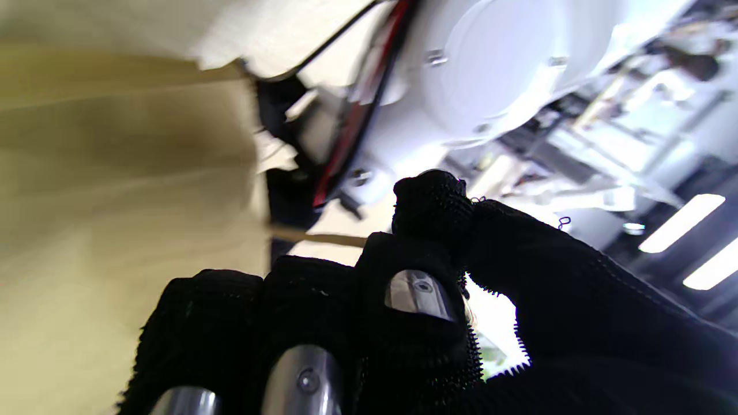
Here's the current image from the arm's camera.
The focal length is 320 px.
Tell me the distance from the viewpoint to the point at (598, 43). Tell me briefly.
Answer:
The camera is separated from the point at (598, 43) by 15.0 centimeters.
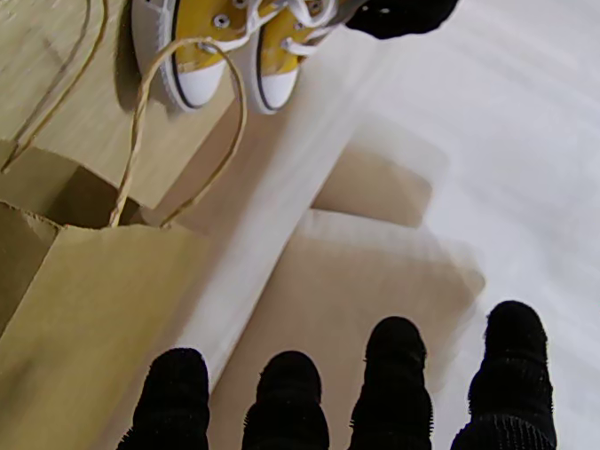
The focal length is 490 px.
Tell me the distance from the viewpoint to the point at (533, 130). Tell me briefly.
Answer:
The camera is separated from the point at (533, 130) by 60.8 centimeters.
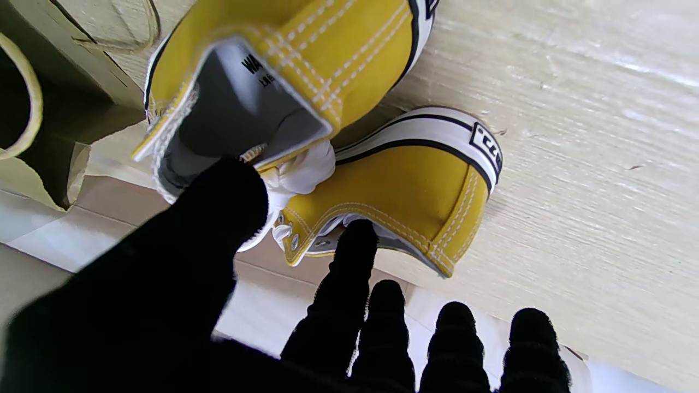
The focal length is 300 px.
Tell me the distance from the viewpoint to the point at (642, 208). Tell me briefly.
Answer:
The camera is separated from the point at (642, 208) by 15.0 centimeters.
